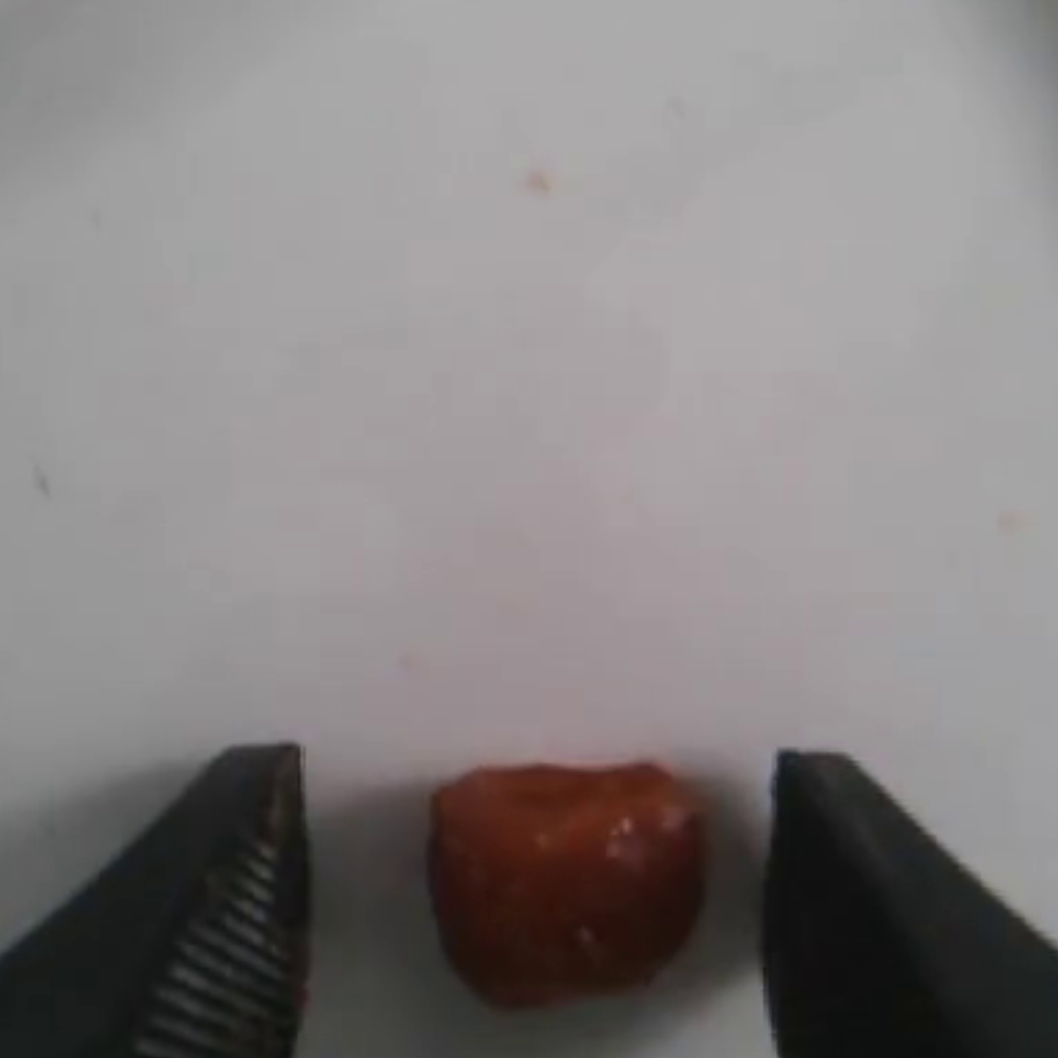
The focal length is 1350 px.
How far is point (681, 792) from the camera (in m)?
0.118
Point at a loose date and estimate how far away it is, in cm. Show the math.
Pixel: (563, 874)
Endpoints: (431, 888), (706, 881)
Span in pixels = √((706 − 431)² + (888 − 881)²) = 275 px
Actual span ≈ 2.4 cm
Depth = focal length × actual span ÷ span in pixels = 1350 × 2.4 ÷ 275 = 11.8 cm
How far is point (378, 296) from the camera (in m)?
0.123
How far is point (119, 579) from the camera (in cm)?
12.5
